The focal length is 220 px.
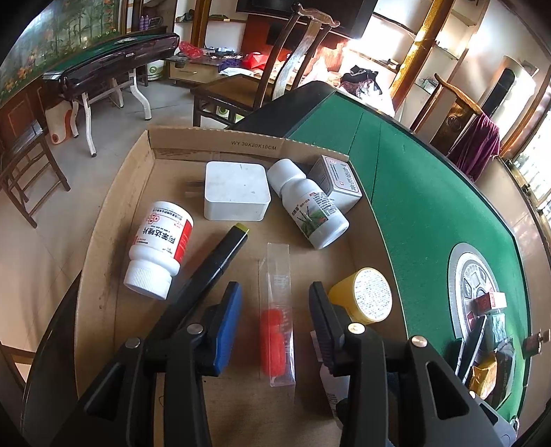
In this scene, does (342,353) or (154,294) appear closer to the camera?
(342,353)

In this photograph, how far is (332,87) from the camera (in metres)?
0.481

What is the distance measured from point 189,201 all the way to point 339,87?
1.857m

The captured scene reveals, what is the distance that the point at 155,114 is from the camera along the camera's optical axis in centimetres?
149.0

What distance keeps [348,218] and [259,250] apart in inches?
3.68

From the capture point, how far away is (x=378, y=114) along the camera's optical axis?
18.01 inches

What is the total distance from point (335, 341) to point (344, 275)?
0.109 metres

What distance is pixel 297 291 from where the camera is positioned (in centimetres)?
15.3

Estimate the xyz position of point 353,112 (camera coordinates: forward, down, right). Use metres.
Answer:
(0.417, -0.252, 0.175)

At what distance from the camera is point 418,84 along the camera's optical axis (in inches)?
51.32

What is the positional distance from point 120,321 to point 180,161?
0.149m

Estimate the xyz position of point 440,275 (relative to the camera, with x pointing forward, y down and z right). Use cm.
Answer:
(21.1, 6.5, 21.3)

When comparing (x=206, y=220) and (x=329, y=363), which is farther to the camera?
(x=206, y=220)

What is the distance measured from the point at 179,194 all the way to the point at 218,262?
77mm

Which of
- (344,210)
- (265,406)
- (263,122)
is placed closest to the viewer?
(265,406)

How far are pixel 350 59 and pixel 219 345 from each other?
223.7 cm

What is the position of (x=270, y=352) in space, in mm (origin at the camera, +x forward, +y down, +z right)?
(103, 70, -3)

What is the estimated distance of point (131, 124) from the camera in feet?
4.508

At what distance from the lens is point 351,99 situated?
466 millimetres

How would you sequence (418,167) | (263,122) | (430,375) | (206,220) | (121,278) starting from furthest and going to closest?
1. (418,167)
2. (263,122)
3. (206,220)
4. (121,278)
5. (430,375)

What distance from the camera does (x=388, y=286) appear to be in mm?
141

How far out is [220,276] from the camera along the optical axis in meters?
0.133

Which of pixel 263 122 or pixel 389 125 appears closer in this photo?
pixel 263 122
